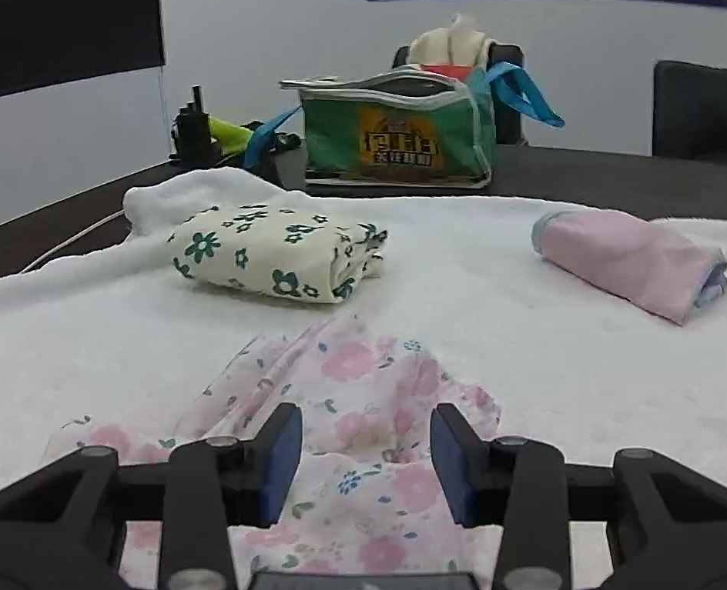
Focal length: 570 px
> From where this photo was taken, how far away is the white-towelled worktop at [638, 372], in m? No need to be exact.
approx. 0.33 meters
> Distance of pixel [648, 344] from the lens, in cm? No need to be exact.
approx. 36 centimeters
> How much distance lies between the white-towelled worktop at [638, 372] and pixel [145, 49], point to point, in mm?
approx. 2599 millimeters
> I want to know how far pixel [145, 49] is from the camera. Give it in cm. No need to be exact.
approx. 234 centimeters
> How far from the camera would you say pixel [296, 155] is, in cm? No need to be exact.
approx. 103 centimeters
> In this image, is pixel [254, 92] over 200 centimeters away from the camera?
yes
